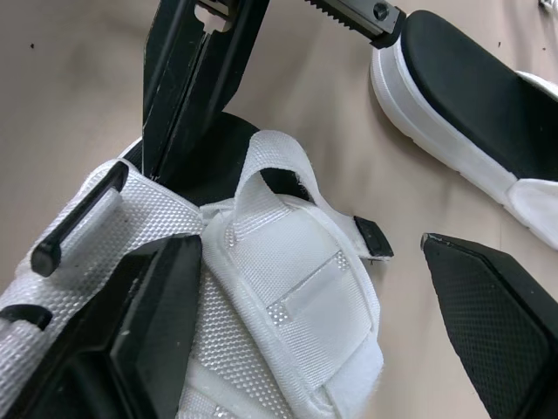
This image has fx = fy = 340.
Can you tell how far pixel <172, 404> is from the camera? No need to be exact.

7 centimeters.

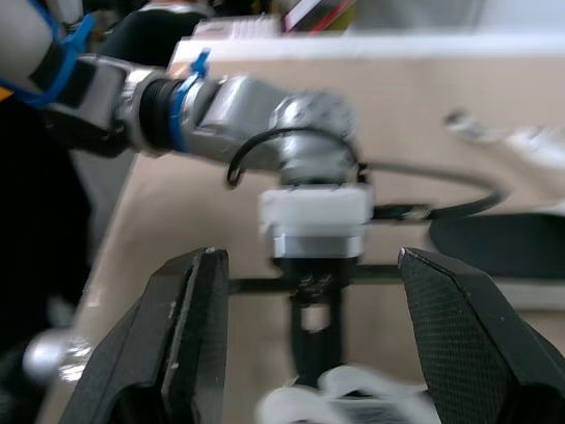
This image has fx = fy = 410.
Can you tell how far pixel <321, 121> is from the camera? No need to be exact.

25 centimeters.

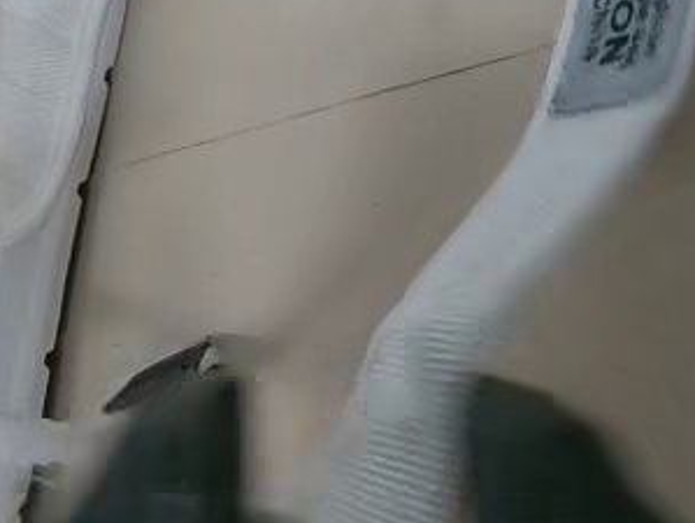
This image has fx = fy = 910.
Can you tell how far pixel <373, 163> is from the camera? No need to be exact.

17 centimeters.

